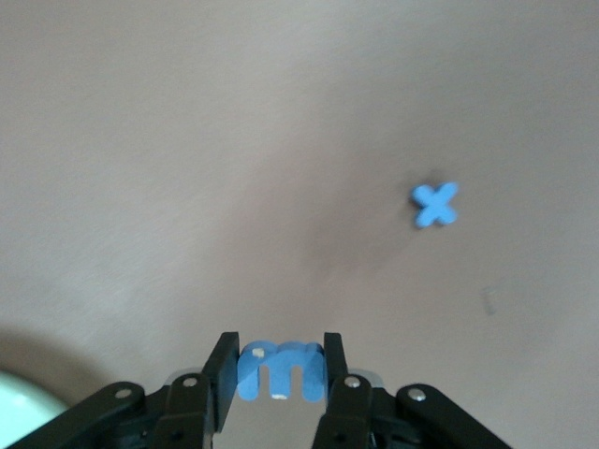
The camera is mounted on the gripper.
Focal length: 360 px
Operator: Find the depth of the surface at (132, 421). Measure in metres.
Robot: About 0.104 metres from the camera.
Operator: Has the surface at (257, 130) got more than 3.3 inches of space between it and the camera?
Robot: yes
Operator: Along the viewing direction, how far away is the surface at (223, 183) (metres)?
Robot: Approximately 0.209 metres.
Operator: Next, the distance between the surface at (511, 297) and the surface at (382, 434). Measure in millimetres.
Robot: They're about 170 millimetres apart.
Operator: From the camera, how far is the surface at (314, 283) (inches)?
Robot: It's 8.8 inches away.
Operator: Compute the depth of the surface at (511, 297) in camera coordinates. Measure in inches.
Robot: It's 9.2 inches away.
